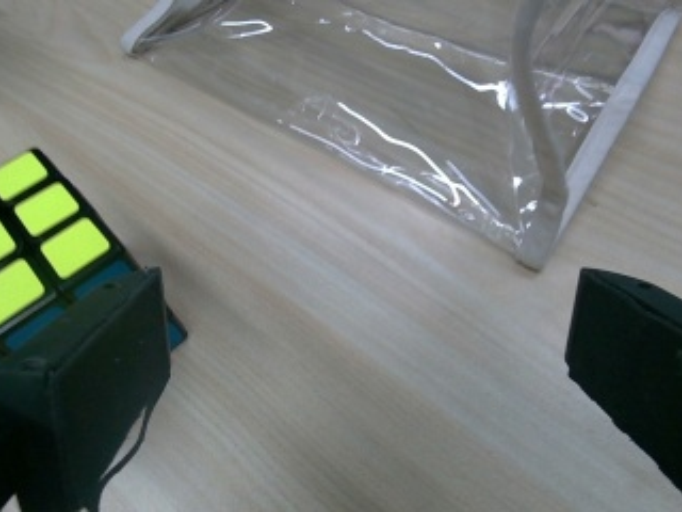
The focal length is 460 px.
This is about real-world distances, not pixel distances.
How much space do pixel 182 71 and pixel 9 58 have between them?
11.0cm

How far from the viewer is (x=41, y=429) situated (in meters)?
0.057

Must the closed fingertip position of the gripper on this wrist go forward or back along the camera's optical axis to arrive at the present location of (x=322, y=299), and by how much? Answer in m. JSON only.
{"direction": "forward", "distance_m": 0.060}

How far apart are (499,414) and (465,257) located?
0.196 ft

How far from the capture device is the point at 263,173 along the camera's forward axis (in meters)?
0.208

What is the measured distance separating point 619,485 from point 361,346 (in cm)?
8.6

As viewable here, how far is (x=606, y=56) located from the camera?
0.243m

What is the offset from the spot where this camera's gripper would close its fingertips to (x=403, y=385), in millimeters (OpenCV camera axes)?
(15, 36, 42)

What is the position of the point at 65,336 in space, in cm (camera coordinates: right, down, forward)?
(-3.9, 1.1, 6.4)

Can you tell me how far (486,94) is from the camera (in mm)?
231

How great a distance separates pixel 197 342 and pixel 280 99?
0.435ft

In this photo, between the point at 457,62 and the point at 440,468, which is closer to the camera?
the point at 440,468

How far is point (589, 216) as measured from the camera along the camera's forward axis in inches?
7.48

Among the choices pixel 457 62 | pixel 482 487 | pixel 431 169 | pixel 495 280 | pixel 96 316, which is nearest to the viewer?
pixel 96 316

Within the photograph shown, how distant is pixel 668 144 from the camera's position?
0.210 meters

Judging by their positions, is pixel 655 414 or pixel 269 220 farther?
pixel 269 220

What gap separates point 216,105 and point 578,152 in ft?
0.565

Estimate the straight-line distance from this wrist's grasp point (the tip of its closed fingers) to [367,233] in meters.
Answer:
0.077

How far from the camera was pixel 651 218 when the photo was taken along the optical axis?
0.188 m

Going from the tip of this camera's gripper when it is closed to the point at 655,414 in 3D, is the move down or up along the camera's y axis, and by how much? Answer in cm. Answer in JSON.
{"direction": "down", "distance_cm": 1.9}

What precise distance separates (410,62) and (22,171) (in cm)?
19.0

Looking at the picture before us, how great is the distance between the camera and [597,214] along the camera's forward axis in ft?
0.624

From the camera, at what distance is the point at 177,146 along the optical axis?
0.219 metres

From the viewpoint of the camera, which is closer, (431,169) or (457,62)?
(431,169)

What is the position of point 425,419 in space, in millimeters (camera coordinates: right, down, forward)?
(27, 52, 148)

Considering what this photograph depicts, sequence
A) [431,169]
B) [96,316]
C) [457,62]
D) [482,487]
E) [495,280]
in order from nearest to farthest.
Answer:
[96,316], [482,487], [495,280], [431,169], [457,62]

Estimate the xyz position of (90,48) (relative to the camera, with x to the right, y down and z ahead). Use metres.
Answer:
(-0.147, -0.122, 0.266)
